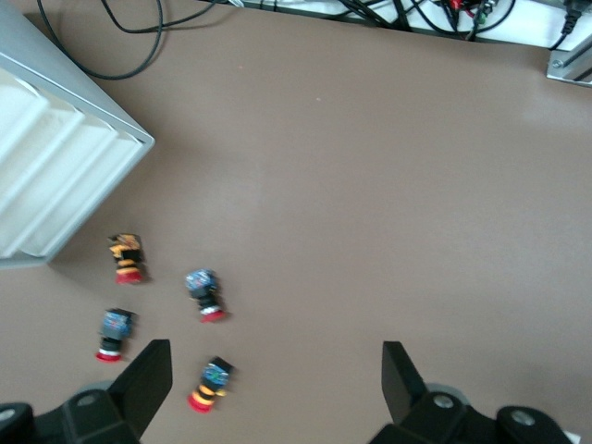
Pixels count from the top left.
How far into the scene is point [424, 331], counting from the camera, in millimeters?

525mm

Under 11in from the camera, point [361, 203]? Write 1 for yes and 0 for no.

0

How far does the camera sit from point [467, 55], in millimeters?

536mm

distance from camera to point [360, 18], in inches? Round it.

22in

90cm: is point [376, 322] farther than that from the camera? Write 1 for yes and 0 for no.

0

